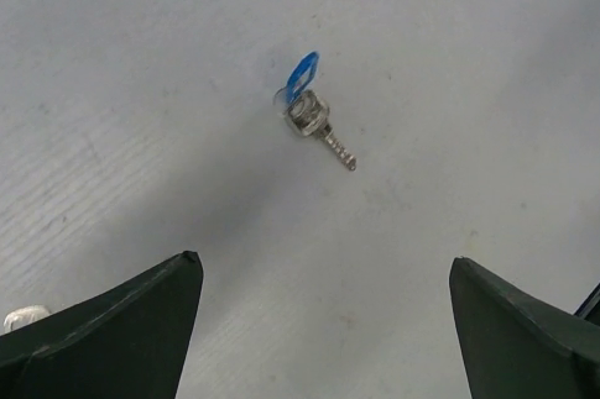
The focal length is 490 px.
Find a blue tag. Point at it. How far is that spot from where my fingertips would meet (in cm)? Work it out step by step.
Where the fingertips would meet: at (322, 266), depth: about 14.9 cm
Blue tag: at (304, 72), depth: about 27.3 cm
Forward = object depth - fingertip depth = 27.3 - 14.9 = 12.4 cm
Right of the fingertips: about -1.4 cm
Down from the fingertips: about -9.5 cm
Straight-line distance = sqrt(forward^2 + right^2 + down^2) = sqrt(12.4^2 + (-1.4)^2 + (-9.5)^2) = 15.7 cm
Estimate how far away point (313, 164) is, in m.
0.279
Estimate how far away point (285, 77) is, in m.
0.272
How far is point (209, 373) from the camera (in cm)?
26.0
